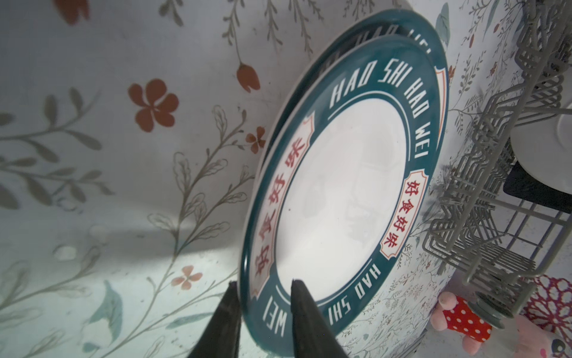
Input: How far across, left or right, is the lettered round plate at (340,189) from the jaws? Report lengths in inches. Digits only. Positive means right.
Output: 1.7
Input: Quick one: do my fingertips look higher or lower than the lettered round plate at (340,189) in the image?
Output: lower
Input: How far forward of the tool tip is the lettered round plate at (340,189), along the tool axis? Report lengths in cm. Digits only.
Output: 4.6
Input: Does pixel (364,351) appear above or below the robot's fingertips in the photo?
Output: below
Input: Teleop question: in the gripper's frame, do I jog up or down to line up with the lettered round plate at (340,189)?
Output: up
